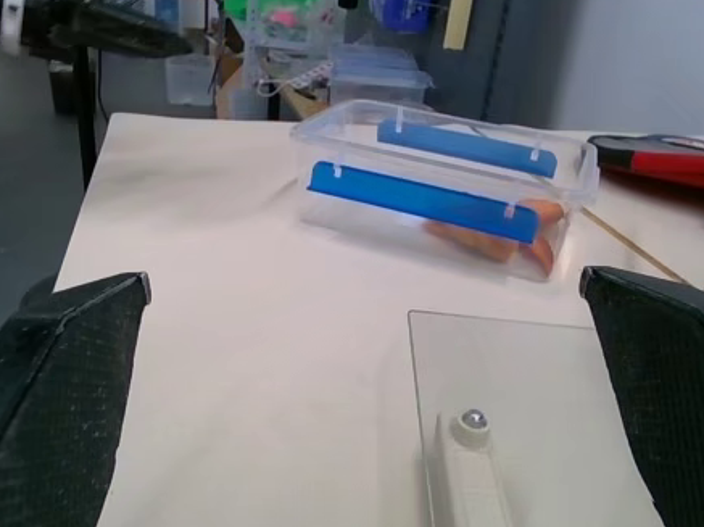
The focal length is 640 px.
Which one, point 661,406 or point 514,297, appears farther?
point 514,297

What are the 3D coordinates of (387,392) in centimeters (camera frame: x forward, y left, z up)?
(29.6, -1.6, -5.9)

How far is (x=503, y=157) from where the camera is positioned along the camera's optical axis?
0.51 m

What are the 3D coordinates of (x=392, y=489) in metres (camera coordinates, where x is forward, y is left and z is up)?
(0.243, -0.015, -0.085)

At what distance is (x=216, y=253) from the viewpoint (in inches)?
15.87

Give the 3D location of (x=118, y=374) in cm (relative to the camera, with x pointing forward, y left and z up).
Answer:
(8.8, 3.2, -1.5)

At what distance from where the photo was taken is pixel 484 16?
104.1 centimetres

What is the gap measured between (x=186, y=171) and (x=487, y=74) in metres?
0.69

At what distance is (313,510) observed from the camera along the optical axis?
0.23 meters

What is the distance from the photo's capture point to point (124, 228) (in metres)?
0.41

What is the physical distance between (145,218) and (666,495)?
399 mm

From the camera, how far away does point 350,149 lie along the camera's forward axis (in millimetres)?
408

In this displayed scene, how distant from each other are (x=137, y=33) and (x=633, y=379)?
425 millimetres

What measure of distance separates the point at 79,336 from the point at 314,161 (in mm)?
353

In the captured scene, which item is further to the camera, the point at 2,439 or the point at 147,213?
the point at 147,213

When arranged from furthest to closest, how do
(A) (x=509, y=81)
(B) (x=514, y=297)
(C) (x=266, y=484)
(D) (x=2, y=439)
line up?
(A) (x=509, y=81) > (B) (x=514, y=297) > (C) (x=266, y=484) > (D) (x=2, y=439)

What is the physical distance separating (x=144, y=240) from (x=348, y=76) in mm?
825

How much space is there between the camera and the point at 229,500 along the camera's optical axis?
0.762 ft

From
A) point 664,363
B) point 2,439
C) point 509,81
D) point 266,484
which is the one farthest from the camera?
point 509,81

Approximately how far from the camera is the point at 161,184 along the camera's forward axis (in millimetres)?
484

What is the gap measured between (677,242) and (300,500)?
38.3 centimetres

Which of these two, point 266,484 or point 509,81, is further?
point 509,81

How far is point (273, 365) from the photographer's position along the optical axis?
306mm
